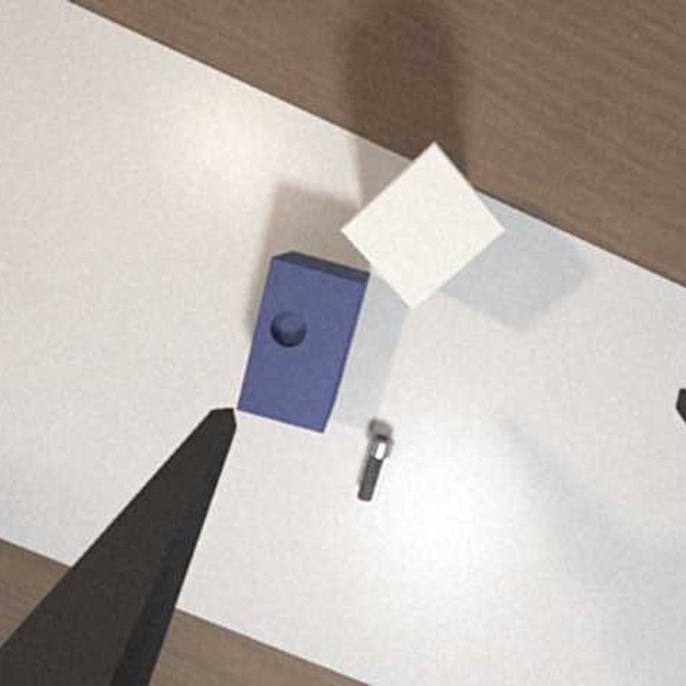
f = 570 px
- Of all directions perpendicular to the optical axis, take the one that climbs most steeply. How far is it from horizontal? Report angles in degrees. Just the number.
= 14
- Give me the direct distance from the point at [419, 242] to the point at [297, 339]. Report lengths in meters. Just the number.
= 0.09
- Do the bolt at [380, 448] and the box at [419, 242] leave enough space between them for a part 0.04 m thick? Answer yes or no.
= yes
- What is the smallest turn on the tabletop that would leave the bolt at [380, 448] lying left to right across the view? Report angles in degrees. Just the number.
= 75
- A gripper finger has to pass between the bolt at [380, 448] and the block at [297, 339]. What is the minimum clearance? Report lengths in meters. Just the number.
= 0.02
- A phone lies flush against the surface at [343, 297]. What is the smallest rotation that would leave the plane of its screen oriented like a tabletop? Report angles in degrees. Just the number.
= 0
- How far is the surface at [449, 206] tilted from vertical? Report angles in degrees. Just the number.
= 90
